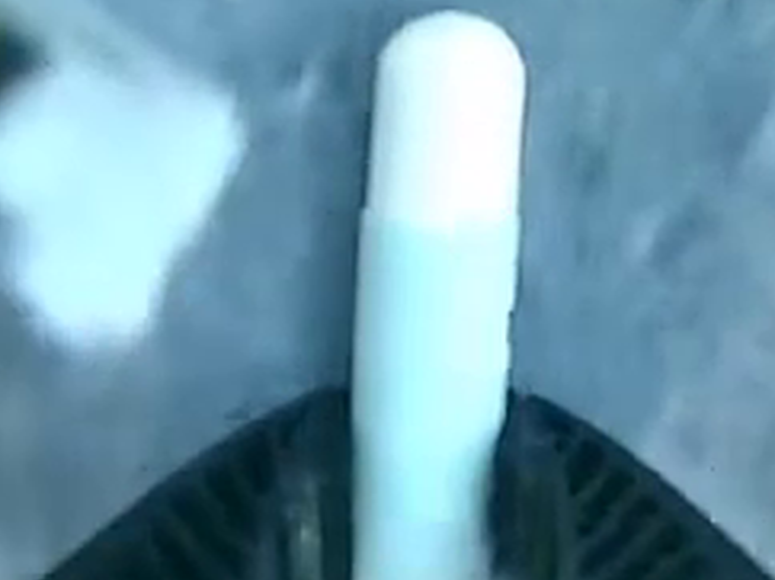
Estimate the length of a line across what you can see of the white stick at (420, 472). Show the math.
Physical span ~ 1.0 cm
Endpoints: (353, 467), (487, 478)
Apparent span = sqrt((487 - 353)**2 + (478 - 467)**2) = 134 px
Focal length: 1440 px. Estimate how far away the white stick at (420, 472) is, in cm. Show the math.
Depth = focal length * physical span / apparent span = 1440 * 1.0 / 134 = 10.7 cm
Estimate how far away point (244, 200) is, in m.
0.110
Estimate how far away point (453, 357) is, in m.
0.105
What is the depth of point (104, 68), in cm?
10.8
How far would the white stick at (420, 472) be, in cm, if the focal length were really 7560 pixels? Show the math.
Depth = focal length * physical span / apparent span = 7560 * 1.0 / 134 = 56.4 cm
